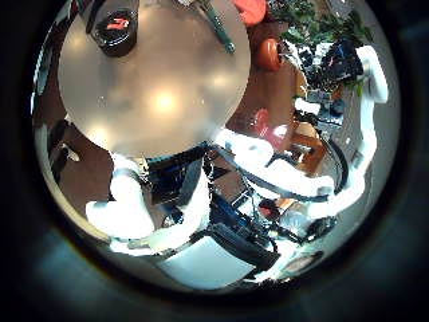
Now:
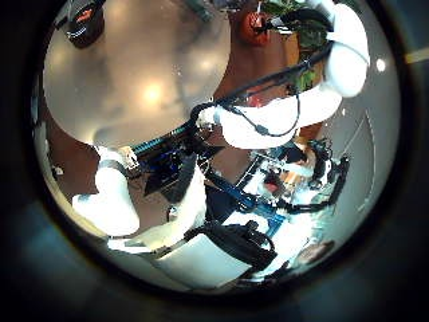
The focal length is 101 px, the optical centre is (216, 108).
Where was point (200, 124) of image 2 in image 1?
[211, 145]
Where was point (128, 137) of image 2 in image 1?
[148, 151]
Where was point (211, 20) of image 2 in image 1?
[235, 51]
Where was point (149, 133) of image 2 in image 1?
[168, 149]
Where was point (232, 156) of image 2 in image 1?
[231, 176]
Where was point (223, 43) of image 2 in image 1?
[242, 75]
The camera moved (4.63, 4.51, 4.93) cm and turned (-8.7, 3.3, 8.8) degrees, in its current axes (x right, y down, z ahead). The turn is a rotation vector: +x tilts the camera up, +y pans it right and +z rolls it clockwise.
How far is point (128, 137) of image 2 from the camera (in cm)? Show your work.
Same point in image 1: (148, 151)
Lens distortion: too large to triangulate
Estimated depth ≈ 24.5 cm
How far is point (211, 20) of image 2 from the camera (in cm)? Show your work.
Same point in image 1: (235, 51)
Lens distortion: too large to triangulate
Estimated depth ≈ 38.2 cm
